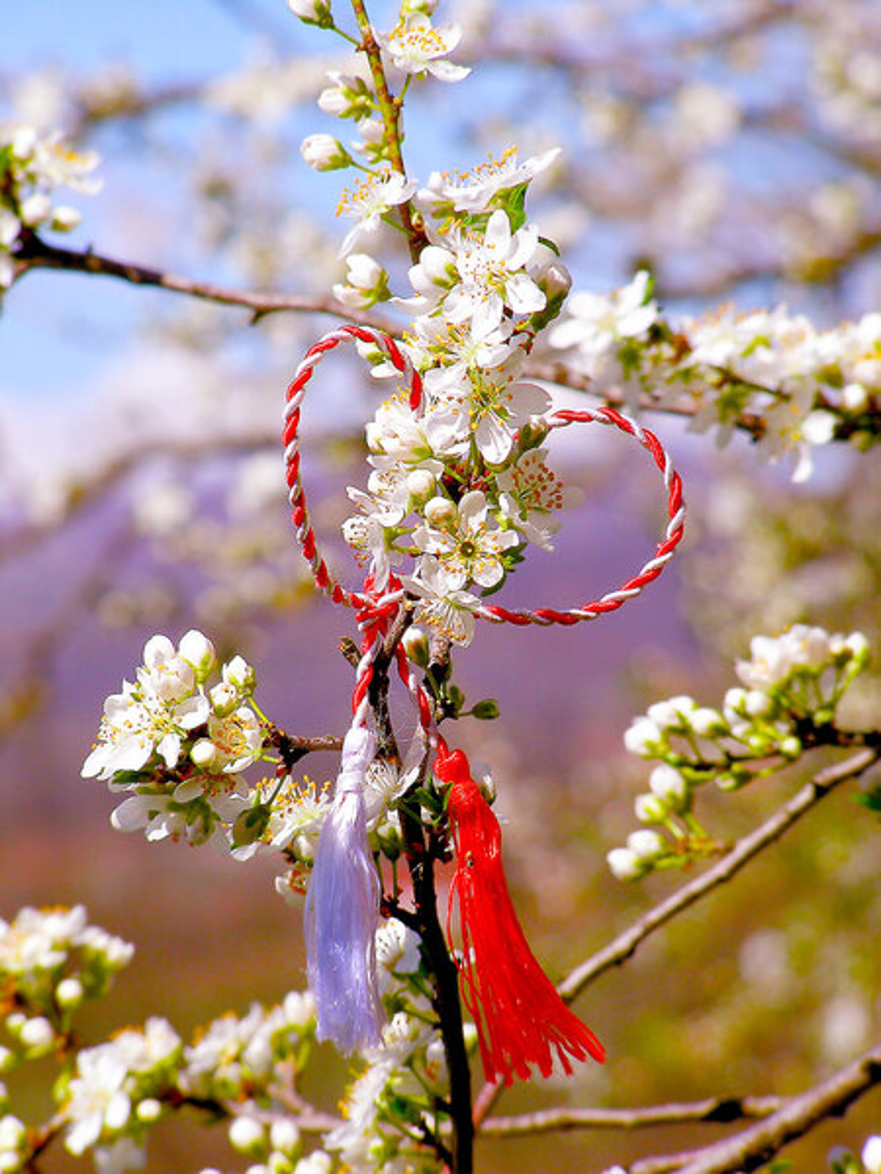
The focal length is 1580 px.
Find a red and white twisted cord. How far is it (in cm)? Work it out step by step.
Pixel: (480, 611)
Edge pixels: (288, 466), (668, 560)
Size in pixels = √((668 − 288)² + (560 − 466)²) = 391 px
Real size ≈ 8.4 cm
Distance from the camera = focal length × real size ÷ size in pixels = 1580 × 8.4 ÷ 391 = 33.9 cm
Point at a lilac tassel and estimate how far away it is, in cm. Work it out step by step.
Pixel: (345, 910)
Edge pixels: (345, 1051), (353, 726)
Size in pixels = √((353 − 345)² + (1051 − 726)²) = 325 px
Real size ≈ 6.7 cm
Distance from the camera = focal length × real size ÷ size in pixels = 1580 × 6.7 ÷ 325 = 32.6 cm
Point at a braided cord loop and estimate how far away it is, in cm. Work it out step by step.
Pixel: (294, 447)
Edge pixels: (316, 584), (349, 325)
Size in pixels = √((349 − 316)² + (584 − 325)²) = 261 px
Real size ≈ 5.6 cm
Distance from the camera = focal length × real size ÷ size in pixels = 1580 × 5.6 ÷ 261 = 33.9 cm
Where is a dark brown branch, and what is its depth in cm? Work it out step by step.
Pixel: (429, 928)
Edge pixels: (398, 619), (468, 1171)
Size in pixels = √((468 − 398)² + (1171 − 619)²) = 556 px
Real size ≈ 12.0 cm
Distance from the camera = focal length × real size ÷ size in pixels = 1580 × 12.0 ÷ 556 = 34.1 cm
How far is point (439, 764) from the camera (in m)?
0.338
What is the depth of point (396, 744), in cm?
34.9
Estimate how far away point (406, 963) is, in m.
0.370
